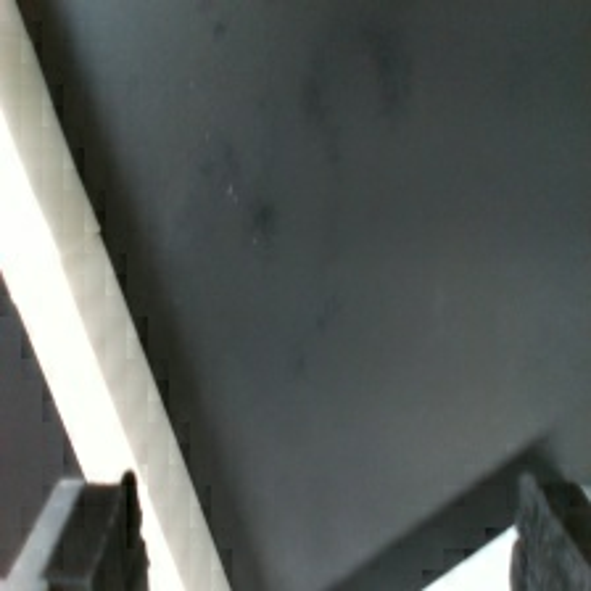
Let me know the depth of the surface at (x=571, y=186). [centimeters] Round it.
16 centimetres
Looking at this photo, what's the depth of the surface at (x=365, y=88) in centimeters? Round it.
16 centimetres
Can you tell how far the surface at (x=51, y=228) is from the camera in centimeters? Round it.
16 centimetres
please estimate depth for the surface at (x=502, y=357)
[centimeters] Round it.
18 centimetres
